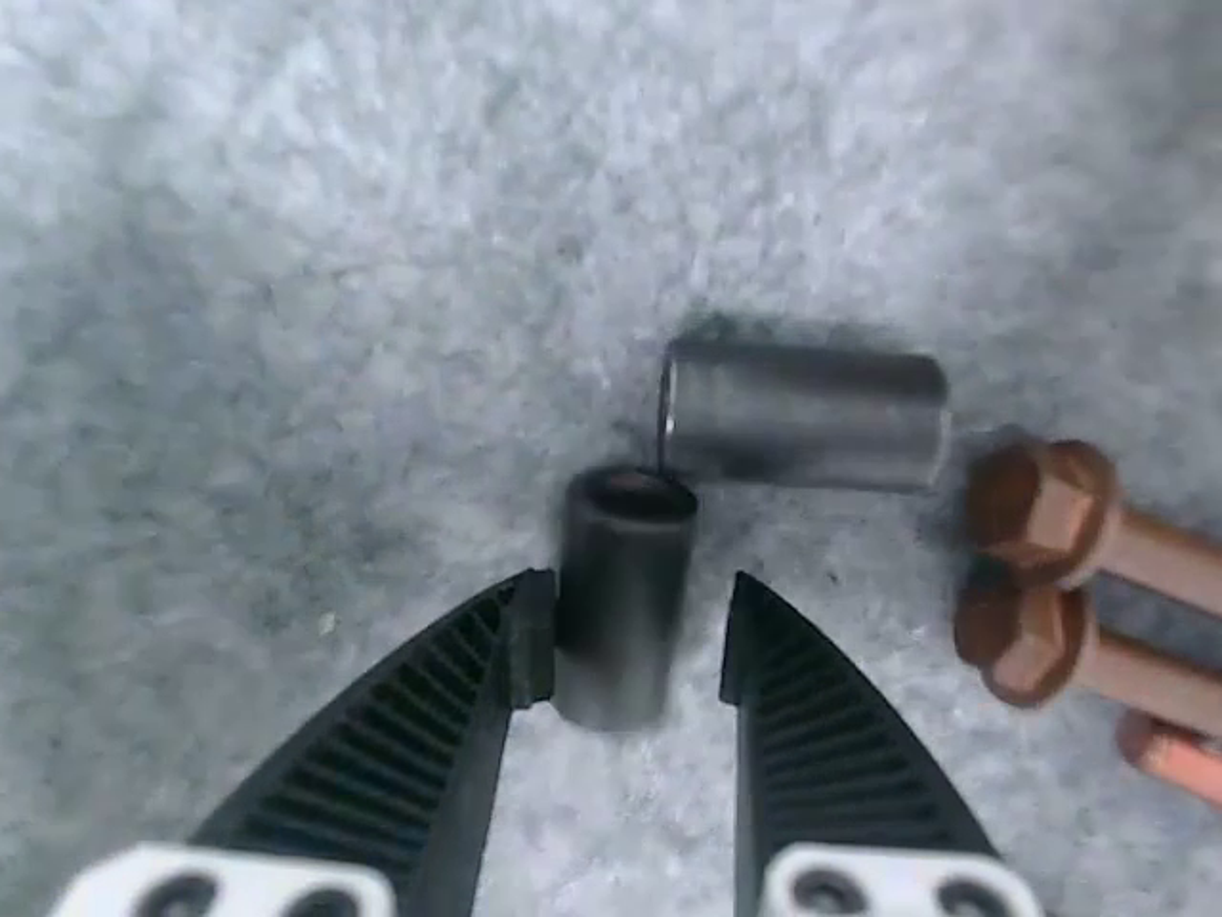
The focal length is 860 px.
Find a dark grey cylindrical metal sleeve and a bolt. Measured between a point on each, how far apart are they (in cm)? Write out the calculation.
Dark grey cylindrical metal sleeve: pixel (749, 411), depth ≈ 10.4 cm
Bolt: pixel (1037, 640), depth ≈ 11.6 cm
Gap across the image ≈ 5.0 cm
Depth gap = 11.6 − 10.4 = 1.2 cm
Straight-line distance = √(gap across the image² + depth gap²) = √(5.0² + 1.2²) = 5.1 cm
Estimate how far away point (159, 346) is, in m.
0.118
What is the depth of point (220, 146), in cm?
10.8
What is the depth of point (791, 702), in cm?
10.4
